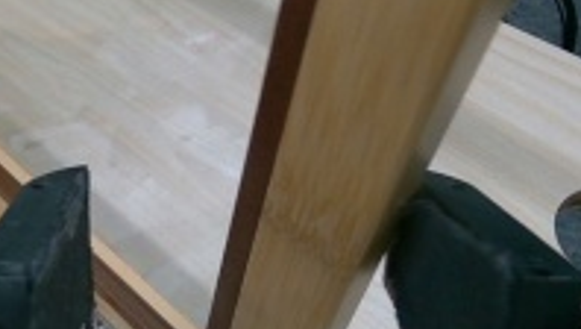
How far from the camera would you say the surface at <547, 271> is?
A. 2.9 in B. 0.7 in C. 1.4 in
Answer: A
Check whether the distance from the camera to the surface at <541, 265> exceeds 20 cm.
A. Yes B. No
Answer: B
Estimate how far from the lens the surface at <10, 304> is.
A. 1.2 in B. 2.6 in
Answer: B
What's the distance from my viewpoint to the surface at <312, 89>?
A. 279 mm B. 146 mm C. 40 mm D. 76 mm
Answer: D
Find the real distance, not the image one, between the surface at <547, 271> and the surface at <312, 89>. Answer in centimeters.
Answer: 3.2 cm
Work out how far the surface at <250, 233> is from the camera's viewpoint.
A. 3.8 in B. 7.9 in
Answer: A
